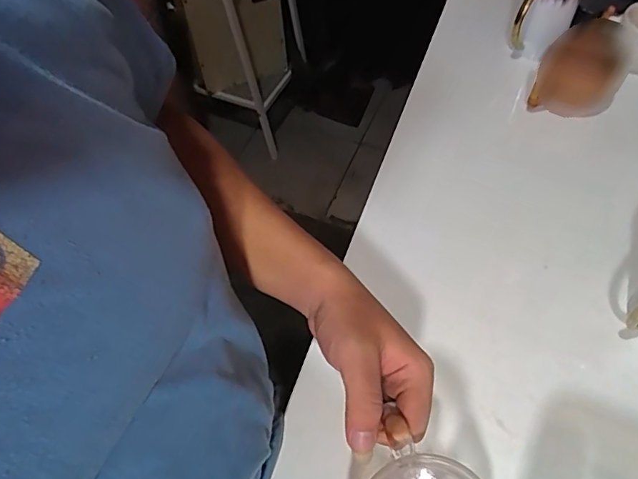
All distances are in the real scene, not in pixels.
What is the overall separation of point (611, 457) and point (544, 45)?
52.8 cm

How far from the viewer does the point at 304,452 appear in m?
0.38

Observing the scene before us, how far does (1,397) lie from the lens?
175mm

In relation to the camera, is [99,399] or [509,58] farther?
[509,58]

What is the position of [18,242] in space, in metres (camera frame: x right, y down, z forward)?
(-0.099, 0.003, 0.175)

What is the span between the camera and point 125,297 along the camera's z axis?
0.22 metres

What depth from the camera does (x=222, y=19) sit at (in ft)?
5.15

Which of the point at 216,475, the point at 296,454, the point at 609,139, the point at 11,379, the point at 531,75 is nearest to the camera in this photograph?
the point at 11,379

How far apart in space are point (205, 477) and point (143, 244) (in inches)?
5.53

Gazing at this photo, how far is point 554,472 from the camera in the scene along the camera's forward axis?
13.94 inches

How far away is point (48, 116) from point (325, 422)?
0.978 ft

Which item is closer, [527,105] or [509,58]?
[527,105]

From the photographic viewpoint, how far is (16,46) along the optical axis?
0.18m

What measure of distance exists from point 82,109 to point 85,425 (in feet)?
0.41

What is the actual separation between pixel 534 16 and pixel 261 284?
52.2 centimetres

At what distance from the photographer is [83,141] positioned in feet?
0.64

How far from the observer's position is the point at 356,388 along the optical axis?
10.32 inches

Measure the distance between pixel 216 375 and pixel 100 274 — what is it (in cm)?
11.0

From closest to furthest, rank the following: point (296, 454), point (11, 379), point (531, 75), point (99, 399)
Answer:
point (11, 379) → point (99, 399) → point (296, 454) → point (531, 75)

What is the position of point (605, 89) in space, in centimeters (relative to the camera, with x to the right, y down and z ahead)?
(33.7, -17.2, 56.7)

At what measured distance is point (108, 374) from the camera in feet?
0.69

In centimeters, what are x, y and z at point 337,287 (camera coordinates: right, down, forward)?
(1.3, 3.3, 31.2)
